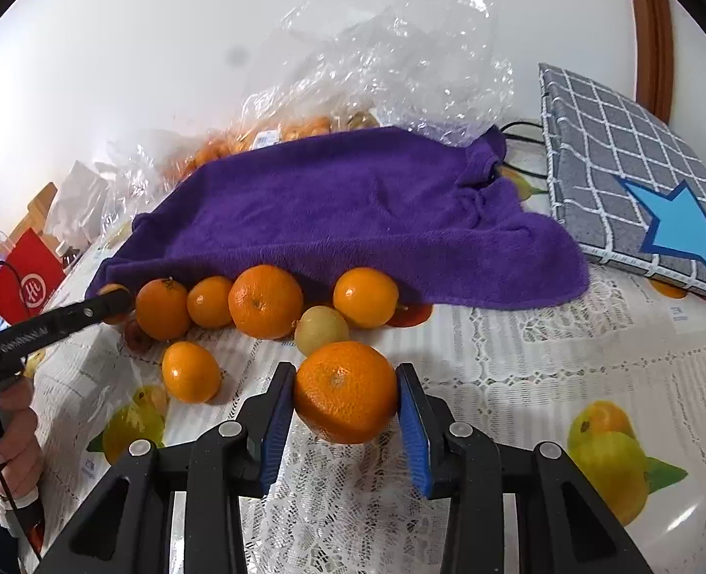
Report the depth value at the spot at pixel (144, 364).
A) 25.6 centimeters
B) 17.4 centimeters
B
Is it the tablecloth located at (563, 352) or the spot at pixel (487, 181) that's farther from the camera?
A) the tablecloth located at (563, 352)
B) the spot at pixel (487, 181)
B
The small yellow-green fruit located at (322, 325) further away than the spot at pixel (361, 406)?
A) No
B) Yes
B
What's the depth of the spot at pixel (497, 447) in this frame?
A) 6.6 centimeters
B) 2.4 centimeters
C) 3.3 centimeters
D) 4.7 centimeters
A
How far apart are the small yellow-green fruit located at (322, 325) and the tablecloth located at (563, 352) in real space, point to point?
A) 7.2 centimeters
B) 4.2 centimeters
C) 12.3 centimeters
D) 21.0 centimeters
C
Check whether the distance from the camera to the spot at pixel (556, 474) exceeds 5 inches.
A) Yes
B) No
B
